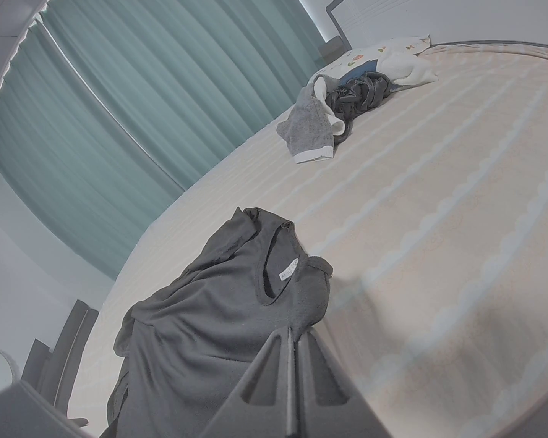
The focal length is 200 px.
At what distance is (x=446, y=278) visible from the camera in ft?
0.400

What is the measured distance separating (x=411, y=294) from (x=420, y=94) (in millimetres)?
475

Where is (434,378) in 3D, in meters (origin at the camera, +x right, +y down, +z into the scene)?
(0.106, 0.107, 0.083)

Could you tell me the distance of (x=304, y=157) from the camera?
0.430 meters

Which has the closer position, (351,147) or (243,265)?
(243,265)

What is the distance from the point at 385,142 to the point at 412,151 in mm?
68

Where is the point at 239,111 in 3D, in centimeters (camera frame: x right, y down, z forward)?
(-28.6, -85.5, 146.6)

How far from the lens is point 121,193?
5.308 ft

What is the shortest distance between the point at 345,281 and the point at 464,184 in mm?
173

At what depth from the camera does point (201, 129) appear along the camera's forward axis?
149.1cm

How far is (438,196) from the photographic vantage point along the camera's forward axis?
174 mm

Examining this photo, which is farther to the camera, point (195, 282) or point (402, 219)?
point (195, 282)

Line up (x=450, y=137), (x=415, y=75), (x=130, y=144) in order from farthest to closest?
(x=130, y=144) > (x=415, y=75) > (x=450, y=137)

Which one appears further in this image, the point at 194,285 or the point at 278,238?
the point at 194,285

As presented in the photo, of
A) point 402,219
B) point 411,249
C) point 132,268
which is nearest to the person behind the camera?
point 411,249

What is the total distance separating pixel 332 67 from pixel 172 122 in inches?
48.92

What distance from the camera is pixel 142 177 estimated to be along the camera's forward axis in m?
1.585

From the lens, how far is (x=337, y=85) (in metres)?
0.446

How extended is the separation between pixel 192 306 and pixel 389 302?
0.299m

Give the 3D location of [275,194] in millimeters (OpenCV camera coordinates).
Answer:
(3, -51, 413)

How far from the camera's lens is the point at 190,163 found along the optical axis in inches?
63.77

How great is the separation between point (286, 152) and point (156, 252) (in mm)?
623

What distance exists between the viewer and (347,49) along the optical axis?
1046mm
